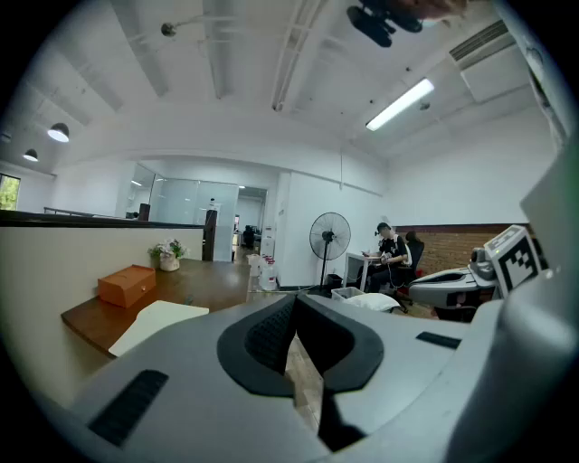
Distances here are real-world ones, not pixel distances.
Straight-line distance, the point at (183,167) to the point at (293,133): 3.4 metres.
Straight-line distance, the point at (327,214) to the point at (207,123): 2.7 metres.
Straight-line distance, the point at (213,220) to the point at (357,222): 2.7 metres.
From the lens, the point at (213,220) is about 2.0 metres away.
Between the point at (327,214) and the point at (357,222), the one that comes first in depth is the point at (327,214).
The point at (183,167) sits 3.2 metres from the camera.
